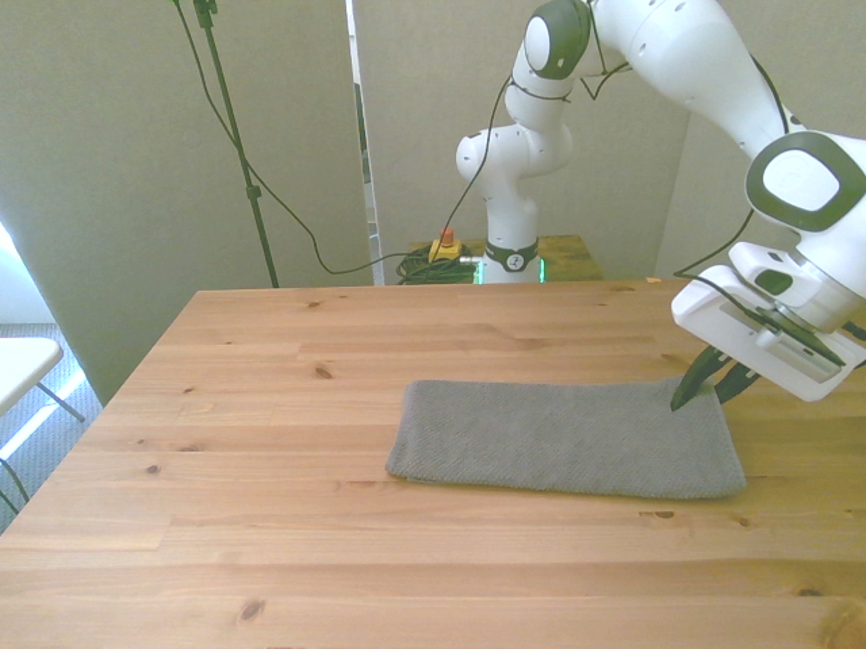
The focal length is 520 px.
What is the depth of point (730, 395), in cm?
61.3
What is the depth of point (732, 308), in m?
0.555
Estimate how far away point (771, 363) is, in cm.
57.5
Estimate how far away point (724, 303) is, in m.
0.553
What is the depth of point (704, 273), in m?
0.569
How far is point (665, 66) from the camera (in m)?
0.625
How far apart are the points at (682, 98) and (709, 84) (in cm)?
3.2
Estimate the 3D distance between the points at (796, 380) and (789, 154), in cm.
24.3
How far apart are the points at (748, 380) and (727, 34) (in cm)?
39.6
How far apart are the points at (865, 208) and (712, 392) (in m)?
0.246
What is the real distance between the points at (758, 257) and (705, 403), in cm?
19.3
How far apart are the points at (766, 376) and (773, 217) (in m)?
0.178
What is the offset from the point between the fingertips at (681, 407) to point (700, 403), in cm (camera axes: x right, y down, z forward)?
1.9, -0.6, -0.9
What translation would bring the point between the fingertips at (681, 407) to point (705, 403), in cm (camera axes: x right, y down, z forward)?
2.1, -0.8, -1.8
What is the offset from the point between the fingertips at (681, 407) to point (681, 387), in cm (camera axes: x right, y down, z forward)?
-0.9, -2.7, -1.9
